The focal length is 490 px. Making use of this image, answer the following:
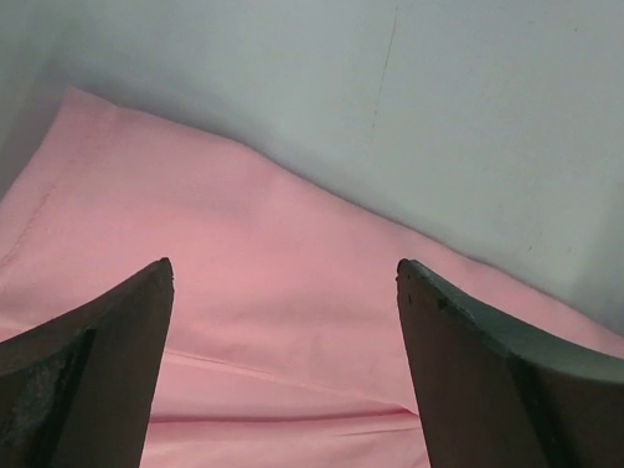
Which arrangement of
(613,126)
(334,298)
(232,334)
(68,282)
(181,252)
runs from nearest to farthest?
(68,282)
(181,252)
(232,334)
(334,298)
(613,126)

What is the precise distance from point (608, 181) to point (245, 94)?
1.102 feet

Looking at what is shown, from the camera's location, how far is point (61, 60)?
0.18 meters

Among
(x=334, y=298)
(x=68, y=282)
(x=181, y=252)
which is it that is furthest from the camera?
(x=334, y=298)

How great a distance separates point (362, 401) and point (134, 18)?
26.1 cm

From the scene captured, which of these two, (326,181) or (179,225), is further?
(326,181)

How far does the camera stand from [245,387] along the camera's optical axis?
0.27m

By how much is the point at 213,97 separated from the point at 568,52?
26.0 centimetres

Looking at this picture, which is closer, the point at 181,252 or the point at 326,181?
the point at 181,252

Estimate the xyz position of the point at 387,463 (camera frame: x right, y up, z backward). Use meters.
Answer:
(0.054, -0.165, -0.358)

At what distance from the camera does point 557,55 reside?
0.33 m

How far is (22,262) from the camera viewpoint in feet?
0.63

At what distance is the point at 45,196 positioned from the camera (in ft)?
0.62

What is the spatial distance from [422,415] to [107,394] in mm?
77

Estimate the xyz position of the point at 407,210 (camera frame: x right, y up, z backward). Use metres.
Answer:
(0.058, 0.015, -0.299)

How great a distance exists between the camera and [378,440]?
1.130ft

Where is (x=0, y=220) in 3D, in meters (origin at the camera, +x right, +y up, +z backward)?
(-0.122, 0.005, -0.182)

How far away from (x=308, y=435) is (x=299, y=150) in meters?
0.18

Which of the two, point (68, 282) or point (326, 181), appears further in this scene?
point (326, 181)

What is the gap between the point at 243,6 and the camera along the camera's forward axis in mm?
210

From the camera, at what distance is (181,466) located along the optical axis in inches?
10.46

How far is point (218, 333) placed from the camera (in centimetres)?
25.0

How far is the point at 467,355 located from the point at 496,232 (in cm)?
27.7
